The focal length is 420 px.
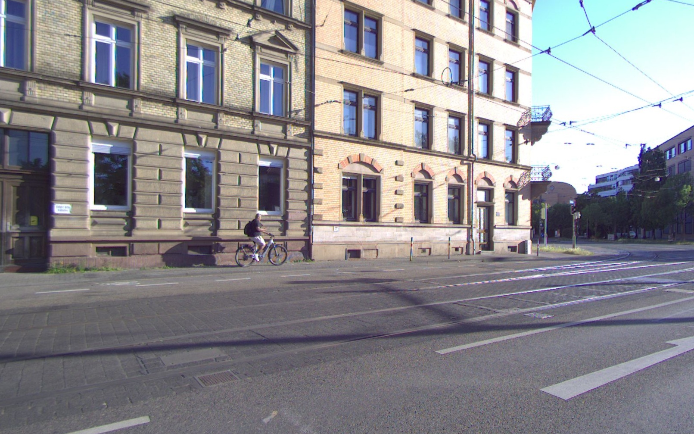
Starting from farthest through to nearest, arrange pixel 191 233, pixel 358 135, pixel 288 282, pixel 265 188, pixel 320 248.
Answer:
pixel 265 188, pixel 358 135, pixel 320 248, pixel 191 233, pixel 288 282

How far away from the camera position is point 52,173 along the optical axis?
41.0 ft

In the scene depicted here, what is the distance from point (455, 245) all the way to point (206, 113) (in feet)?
44.4

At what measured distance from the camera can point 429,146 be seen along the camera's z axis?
68.3ft

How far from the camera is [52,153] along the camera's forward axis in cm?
1255

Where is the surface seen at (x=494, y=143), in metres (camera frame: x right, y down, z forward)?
(8.42, -3.99, 23.81)

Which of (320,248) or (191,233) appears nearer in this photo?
(191,233)

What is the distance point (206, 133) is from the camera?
48.9 ft

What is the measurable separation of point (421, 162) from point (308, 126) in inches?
248

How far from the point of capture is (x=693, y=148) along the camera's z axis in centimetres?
6834

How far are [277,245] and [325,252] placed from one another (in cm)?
267

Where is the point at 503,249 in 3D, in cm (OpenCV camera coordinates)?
(848, 170, 2258)

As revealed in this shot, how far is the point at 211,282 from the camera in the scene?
378 inches

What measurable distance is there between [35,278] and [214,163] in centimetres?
644

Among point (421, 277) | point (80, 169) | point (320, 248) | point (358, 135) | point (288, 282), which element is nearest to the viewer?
point (288, 282)

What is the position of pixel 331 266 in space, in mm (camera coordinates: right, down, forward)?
(-486, 1505, 13469)

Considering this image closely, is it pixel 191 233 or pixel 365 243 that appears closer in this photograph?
pixel 191 233

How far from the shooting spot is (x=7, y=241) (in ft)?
40.0

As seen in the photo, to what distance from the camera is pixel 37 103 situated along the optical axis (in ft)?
40.7

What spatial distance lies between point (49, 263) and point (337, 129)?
35.2ft

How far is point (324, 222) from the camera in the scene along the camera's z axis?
57.3ft

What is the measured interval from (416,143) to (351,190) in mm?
4279

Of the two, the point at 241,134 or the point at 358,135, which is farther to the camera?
the point at 358,135
